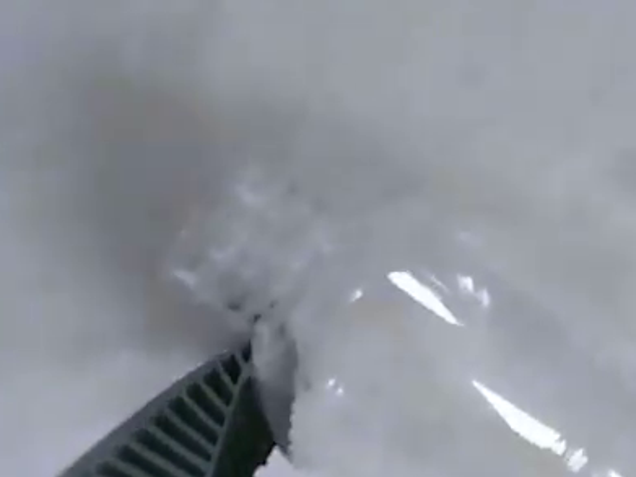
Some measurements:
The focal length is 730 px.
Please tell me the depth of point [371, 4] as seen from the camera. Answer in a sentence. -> In this image, the depth of point [371, 4] is roughly 10 centimeters.
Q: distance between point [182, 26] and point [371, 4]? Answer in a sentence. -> The 3D distance between point [182, 26] and point [371, 4] comes to 3 centimeters.
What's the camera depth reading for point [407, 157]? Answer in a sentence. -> Point [407, 157] appears at a camera distance of 11 centimeters.
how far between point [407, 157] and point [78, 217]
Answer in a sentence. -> Point [78, 217] lies at a distance from point [407, 157] of about 5 centimeters.
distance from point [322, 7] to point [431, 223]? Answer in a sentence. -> A straight line from point [322, 7] to point [431, 223] would be 4 centimeters long.
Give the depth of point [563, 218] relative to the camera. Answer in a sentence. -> From the look of it, point [563, 218] is 12 centimeters from the camera.
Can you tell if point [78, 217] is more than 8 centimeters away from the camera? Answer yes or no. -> yes
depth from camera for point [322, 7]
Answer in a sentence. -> Along the camera's viewing axis, point [322, 7] is 10 centimeters out.
